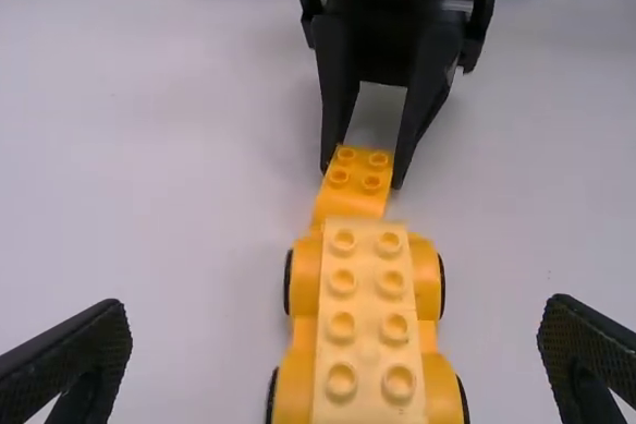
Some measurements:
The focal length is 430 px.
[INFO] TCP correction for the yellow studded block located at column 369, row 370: 0.01 m to the right, then 0.03 m down
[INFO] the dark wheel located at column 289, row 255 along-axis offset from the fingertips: 0.07 m
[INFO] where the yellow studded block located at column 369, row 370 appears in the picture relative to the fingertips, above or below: Below
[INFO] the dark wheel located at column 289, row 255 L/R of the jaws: Left
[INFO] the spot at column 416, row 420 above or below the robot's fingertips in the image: Below
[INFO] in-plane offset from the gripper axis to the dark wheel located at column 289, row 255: 0.02 m to the left, then 0.03 m down
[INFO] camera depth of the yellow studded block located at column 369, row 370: 0.12 m
